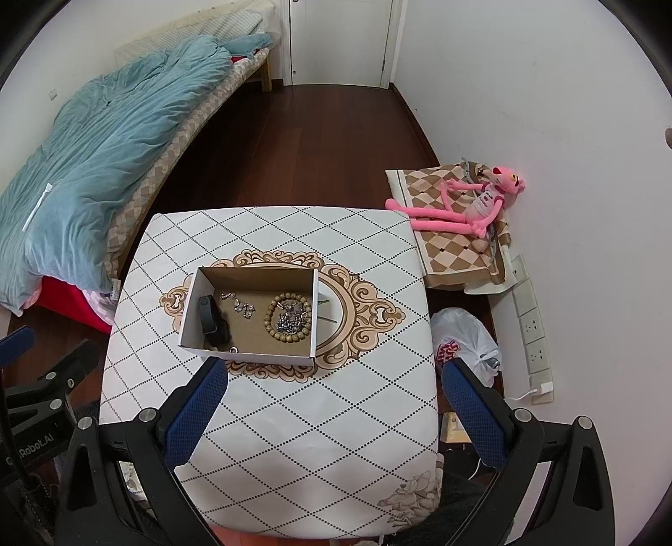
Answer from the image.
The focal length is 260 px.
Find the real distance, not the image one, between point x=397, y=457 and point x=361, y=423. Roughly is fine.
Answer:
7 centimeters.
Is the separation between point x=397, y=457 and the camera under 13 centimeters?
Answer:
No.
Order point x=145, y=126 and point x=426, y=165 by distance to the camera: which is closest?
Answer:
Point x=145, y=126.
From the viewpoint of this shot, is point x=136, y=134 under 30 centimeters away?
Answer:
No.
What's the distance to point x=192, y=208 from the camera position? Roughly is fine.
Answer:
105 centimeters.
